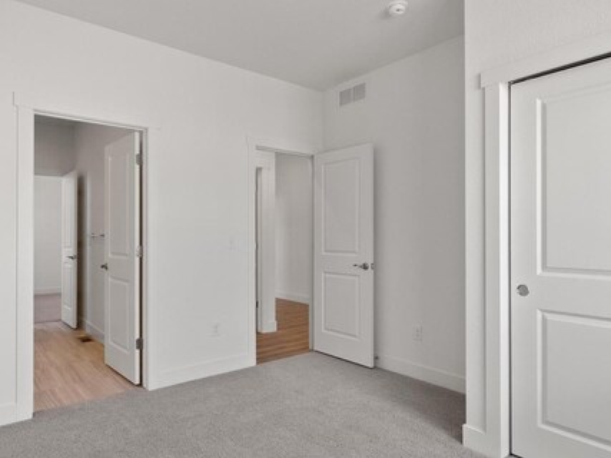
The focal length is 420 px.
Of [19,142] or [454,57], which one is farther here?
[454,57]

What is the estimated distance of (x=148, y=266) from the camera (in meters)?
3.28

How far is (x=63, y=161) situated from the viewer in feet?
18.4

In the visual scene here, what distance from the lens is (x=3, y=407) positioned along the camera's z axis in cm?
255

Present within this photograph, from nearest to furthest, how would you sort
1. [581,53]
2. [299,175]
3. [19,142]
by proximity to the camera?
[581,53]
[19,142]
[299,175]

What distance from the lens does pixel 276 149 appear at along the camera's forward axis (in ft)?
13.8

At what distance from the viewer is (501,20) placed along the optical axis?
239 centimetres

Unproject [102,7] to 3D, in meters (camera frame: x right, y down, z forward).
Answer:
(-1.36, -1.47, 2.86)

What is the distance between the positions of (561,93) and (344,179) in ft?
7.08

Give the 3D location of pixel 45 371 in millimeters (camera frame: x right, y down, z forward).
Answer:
(-2323, 1272, 3598)

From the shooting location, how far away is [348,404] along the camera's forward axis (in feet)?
9.73

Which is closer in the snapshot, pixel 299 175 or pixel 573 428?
pixel 573 428

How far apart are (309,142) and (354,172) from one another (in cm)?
69

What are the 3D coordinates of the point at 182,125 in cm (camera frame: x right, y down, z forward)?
(-103, -85, 354)

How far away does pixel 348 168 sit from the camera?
4096 mm

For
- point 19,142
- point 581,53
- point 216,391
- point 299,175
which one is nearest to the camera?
point 581,53

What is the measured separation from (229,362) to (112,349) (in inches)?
42.4

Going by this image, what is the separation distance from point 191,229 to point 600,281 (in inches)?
110

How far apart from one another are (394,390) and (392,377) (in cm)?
33

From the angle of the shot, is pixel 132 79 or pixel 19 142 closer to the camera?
pixel 19 142

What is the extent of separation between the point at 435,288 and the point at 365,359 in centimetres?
95

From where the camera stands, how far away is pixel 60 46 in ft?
9.61

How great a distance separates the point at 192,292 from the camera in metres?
3.54
